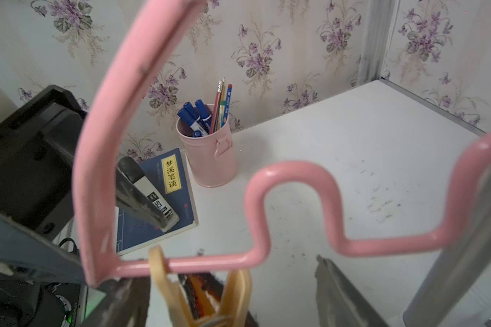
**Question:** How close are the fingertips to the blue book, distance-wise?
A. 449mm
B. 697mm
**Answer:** A

